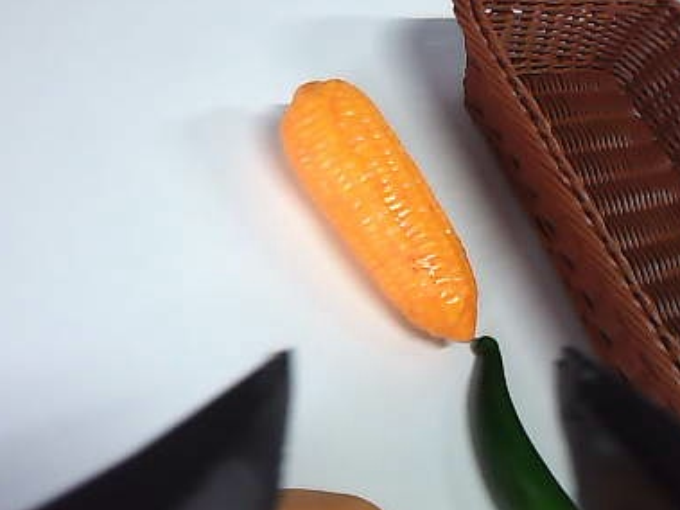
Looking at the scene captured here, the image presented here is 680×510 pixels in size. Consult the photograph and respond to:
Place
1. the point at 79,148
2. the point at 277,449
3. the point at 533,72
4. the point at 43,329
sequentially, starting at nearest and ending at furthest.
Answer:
the point at 277,449, the point at 43,329, the point at 79,148, the point at 533,72

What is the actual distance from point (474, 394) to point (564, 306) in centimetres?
8.3

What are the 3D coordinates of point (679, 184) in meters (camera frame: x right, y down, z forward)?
(0.203, -0.042, 0.470)

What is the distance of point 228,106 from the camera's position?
0.401 meters

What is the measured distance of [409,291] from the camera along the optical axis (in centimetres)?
34.7

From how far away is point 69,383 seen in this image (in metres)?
0.309

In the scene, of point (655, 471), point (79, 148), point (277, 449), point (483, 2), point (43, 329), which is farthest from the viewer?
point (483, 2)

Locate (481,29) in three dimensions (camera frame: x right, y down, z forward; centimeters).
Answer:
(7.1, -11.3, 39.8)

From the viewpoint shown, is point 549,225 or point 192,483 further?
point 549,225

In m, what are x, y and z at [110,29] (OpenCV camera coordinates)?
(-0.109, -0.108, 0.398)

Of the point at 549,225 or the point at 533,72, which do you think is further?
the point at 533,72

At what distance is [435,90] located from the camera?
46.2 centimetres

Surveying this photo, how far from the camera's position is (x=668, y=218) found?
45.4 cm

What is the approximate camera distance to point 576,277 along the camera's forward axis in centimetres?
39.1

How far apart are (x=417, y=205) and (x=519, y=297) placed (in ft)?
0.292

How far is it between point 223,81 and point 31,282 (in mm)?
140

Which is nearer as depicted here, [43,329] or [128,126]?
[43,329]

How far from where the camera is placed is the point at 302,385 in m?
0.342

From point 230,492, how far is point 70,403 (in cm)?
22.0

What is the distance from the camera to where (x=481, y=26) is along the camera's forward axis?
39.8cm

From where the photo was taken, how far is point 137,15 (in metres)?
0.409

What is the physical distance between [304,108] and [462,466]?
170mm

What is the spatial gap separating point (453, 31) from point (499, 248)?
158 millimetres
